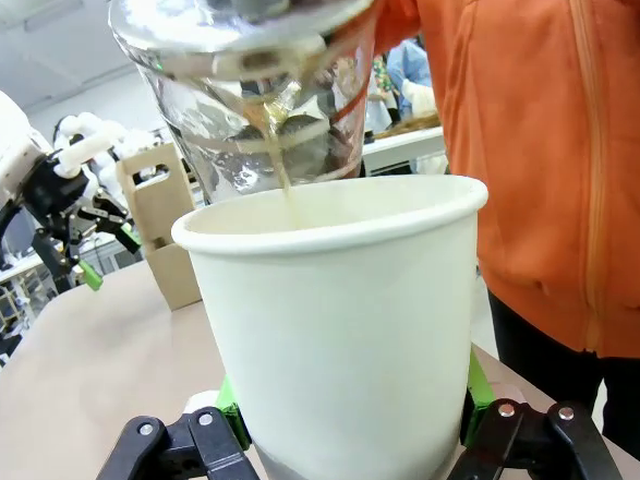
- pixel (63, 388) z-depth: 15 inches.
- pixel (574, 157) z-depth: 9 inches.
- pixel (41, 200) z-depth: 16 inches.
